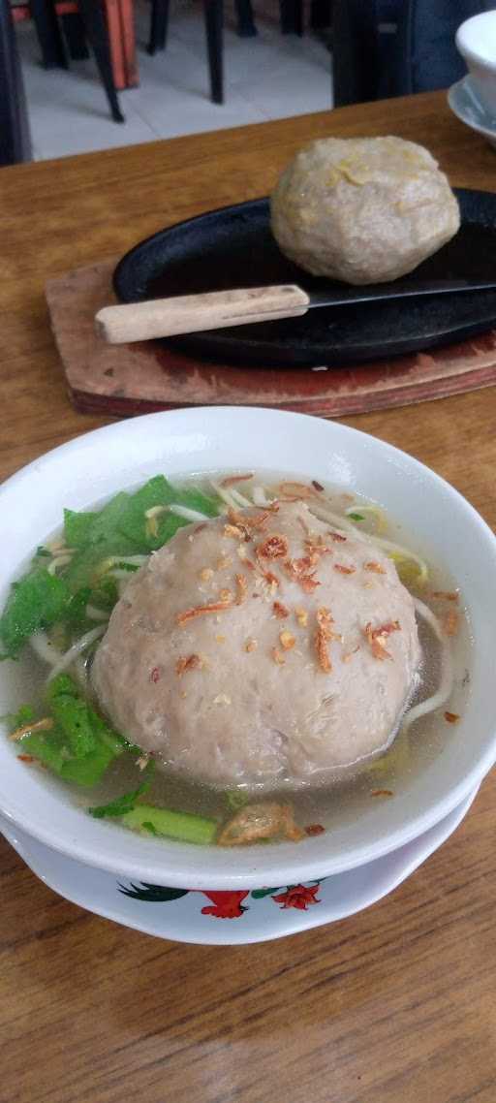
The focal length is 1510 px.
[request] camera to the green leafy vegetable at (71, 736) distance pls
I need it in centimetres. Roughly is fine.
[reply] approximately 52 centimetres
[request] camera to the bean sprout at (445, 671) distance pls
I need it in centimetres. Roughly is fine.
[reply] approximately 54 centimetres
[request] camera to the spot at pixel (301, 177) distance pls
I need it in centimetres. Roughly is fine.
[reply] approximately 76 centimetres
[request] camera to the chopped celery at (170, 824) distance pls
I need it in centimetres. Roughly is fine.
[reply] approximately 49 centimetres
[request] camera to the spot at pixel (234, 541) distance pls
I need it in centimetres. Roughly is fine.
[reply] approximately 52 centimetres
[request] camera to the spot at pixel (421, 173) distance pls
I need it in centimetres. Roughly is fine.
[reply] approximately 77 centimetres
